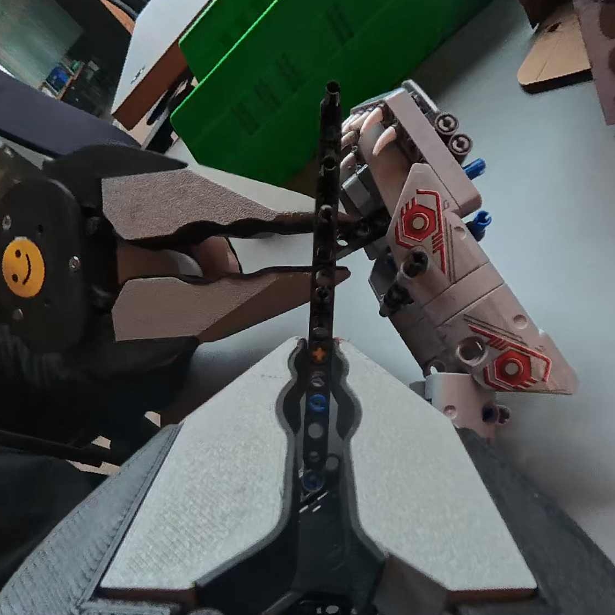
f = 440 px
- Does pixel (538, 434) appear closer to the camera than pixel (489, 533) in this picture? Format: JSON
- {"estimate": false}
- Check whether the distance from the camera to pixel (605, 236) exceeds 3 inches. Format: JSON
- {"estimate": true}
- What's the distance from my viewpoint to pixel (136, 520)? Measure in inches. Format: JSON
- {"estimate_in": 2.7}
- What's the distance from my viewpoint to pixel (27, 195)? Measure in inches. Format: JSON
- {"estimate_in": 7.9}
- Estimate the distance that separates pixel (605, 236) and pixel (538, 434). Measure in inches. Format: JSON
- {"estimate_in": 3.6}
